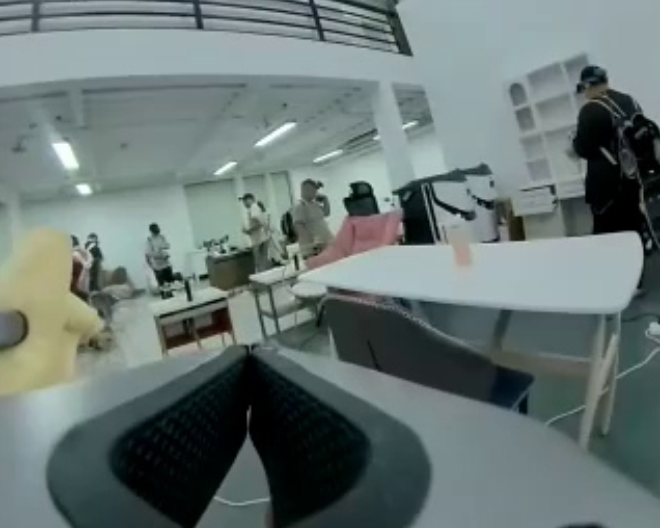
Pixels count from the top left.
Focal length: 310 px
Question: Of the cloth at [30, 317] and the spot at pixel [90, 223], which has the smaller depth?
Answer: The cloth at [30, 317].

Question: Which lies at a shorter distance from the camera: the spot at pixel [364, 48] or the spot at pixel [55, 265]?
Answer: The spot at pixel [55, 265].

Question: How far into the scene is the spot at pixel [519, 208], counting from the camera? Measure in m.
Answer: Approx. 2.96 metres.

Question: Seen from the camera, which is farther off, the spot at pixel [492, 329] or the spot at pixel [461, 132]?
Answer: The spot at pixel [461, 132].

